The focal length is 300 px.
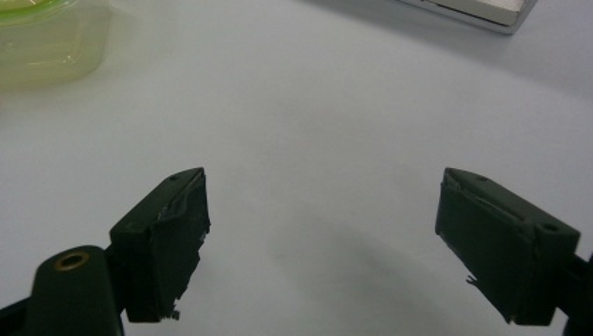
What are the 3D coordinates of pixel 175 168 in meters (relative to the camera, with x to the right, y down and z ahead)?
(-0.060, 0.000, 0.152)

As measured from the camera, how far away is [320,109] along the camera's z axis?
0.560 feet

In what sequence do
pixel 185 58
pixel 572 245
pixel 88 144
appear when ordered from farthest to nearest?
pixel 185 58
pixel 88 144
pixel 572 245

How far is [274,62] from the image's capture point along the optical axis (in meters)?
0.192

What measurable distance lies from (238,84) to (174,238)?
0.421 ft

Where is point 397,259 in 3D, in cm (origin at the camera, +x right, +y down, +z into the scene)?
(4.3, 3.8, 12.7)

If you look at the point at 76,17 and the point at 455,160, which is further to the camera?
the point at 76,17

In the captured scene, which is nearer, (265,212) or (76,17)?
(265,212)

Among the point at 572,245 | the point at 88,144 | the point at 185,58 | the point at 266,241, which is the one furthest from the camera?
the point at 185,58

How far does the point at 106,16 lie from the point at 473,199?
26.5cm

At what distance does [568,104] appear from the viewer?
0.170 meters

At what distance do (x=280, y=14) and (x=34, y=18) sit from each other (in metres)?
0.175

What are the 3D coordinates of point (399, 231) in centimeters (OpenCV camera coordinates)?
(4.6, 2.8, 13.4)

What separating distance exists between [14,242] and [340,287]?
14.4 cm

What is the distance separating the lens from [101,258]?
0.060 meters

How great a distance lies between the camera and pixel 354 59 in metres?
0.193

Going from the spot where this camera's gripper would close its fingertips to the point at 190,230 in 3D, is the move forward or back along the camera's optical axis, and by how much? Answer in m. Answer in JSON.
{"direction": "back", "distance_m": 0.031}

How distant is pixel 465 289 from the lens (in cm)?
12.1

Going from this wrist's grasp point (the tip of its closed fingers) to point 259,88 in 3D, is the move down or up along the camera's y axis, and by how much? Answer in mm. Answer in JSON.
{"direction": "up", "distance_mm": 55}

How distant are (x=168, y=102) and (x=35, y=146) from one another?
0.072 meters

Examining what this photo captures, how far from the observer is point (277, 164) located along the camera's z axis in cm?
15.2

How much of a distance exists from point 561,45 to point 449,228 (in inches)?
7.57

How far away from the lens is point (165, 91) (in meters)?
0.179

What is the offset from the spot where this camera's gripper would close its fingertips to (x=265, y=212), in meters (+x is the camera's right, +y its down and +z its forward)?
(-0.023, 0.012, 0.027)

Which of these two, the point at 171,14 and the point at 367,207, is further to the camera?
the point at 171,14

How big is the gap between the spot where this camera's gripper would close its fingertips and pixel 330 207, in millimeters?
30

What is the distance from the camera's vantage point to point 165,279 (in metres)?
0.068
